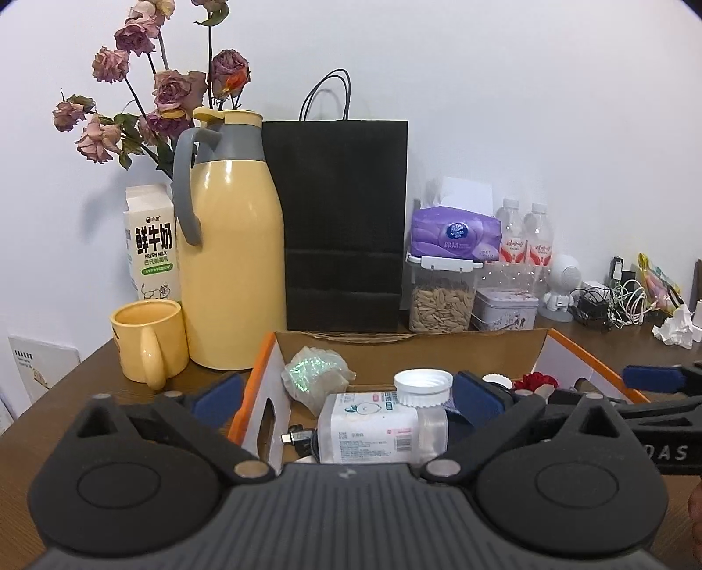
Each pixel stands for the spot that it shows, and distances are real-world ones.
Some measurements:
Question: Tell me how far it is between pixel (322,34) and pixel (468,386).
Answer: About 63.8 cm

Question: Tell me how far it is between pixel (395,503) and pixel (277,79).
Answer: About 63.9 cm

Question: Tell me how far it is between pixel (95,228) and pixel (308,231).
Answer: About 52.3 cm

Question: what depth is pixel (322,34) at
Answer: About 47.4 cm

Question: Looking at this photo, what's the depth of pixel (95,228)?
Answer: About 56.7 cm

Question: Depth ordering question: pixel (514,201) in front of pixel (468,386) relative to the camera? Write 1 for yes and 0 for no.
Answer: 0

